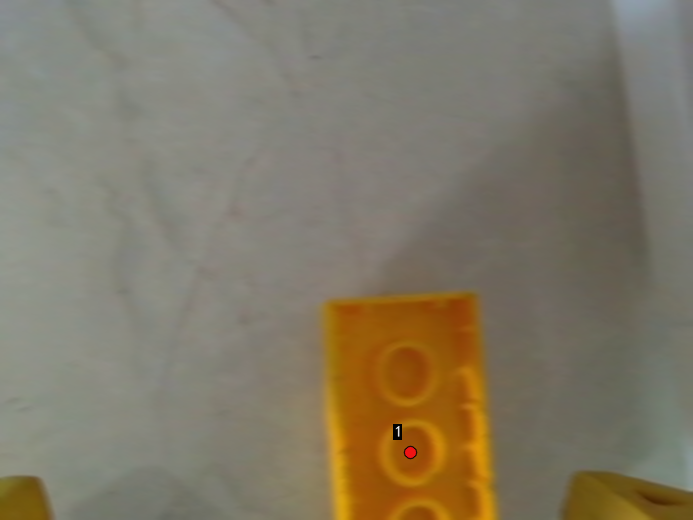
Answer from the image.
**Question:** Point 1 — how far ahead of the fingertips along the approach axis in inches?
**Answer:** 0.8

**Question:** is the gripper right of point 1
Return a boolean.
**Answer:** False

